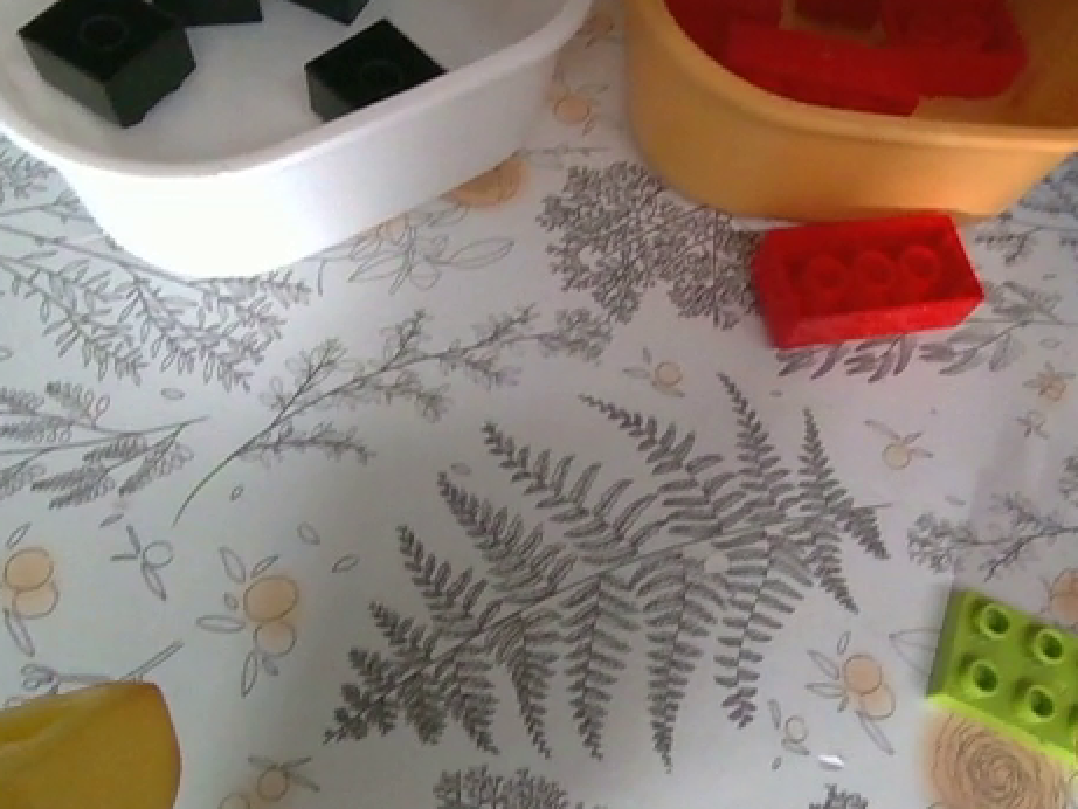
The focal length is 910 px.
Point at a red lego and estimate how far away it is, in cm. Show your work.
Location: (842, 281)
Edge pixels: (758, 293), (968, 264)
Span in pixels = √((968 − 758)² + (293 − 264)²) = 212 px
Actual span ≈ 6.7 cm
Depth = focal length × actual span ÷ span in pixels = 910 × 6.7 ÷ 212 = 28.8 cm
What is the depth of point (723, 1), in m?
0.296
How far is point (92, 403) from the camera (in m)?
0.240
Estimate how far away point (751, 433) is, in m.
0.270
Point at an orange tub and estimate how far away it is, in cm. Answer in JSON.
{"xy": [744, 150], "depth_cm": 26.2}
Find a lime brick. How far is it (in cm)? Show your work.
Location: (1013, 672)
Edge pixels: (991, 727), (1038, 617)
Span in pixels = √((1038 − 991)² + (727 − 617)²) = 120 px
Actual span ≈ 3.4 cm
Depth = focal length × actual span ÷ span in pixels = 910 × 3.4 ÷ 120 = 25.8 cm
